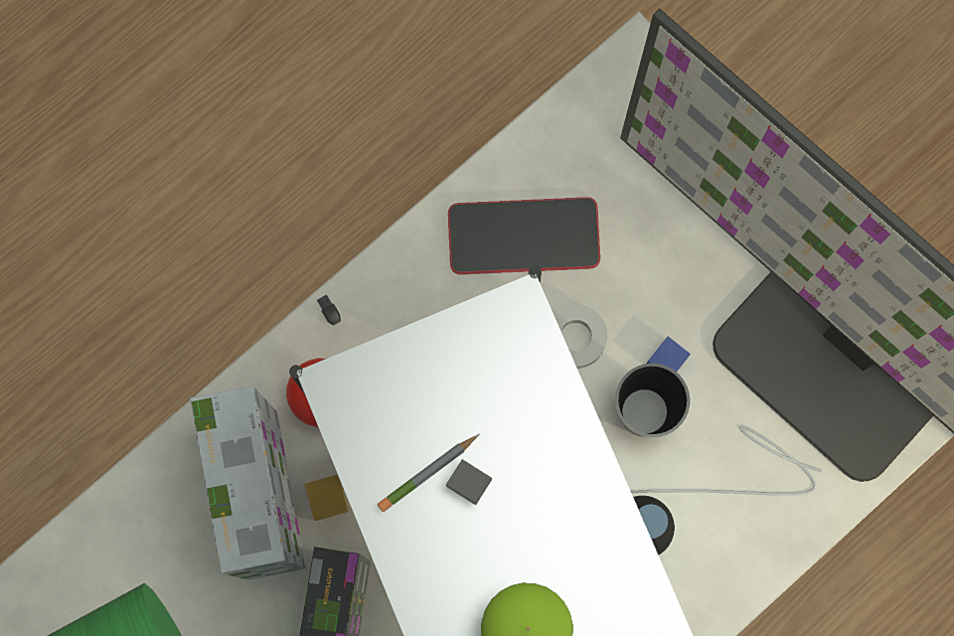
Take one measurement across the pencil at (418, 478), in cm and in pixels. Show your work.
Real size ≈ 9.1 cm
Endpoints: (379, 508), (480, 433)
Size in the image = √((480 − 379)² + (508 − 433)²) = 126 px
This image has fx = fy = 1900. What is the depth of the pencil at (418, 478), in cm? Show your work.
Distance from the camera = focal length × real size / size in the image = 1900 × 9.1 / 126 = 137.2 cm
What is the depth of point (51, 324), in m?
2.77
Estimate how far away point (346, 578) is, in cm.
173.9
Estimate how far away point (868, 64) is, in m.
2.83
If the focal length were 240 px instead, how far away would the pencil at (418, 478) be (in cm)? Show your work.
Distance from the camera = focal length × real size / size in the image = 240 × 9.1 / 126 = 17.3 cm
